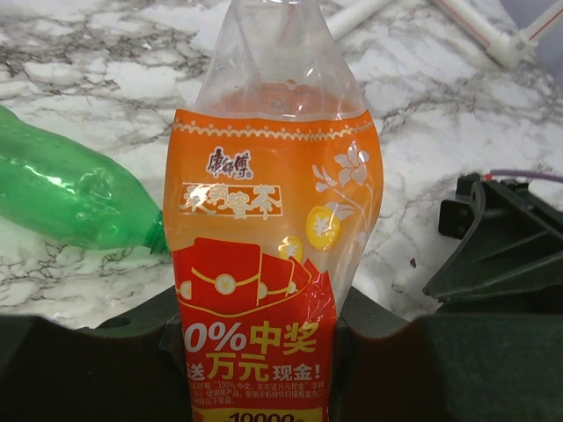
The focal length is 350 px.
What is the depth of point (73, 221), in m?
0.19
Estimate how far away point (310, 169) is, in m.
0.08
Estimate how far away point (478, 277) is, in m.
0.20
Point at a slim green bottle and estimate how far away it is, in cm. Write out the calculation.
Pixel: (63, 191)
Edge pixels: (55, 239), (96, 152)
Size in pixels = √((96 − 55)² + (239 − 152)²) = 96 px
True size ≈ 5.7 cm
Depth = focal length × true size ÷ size in pixels = 350 × 5.7 ÷ 96 = 20.8 cm
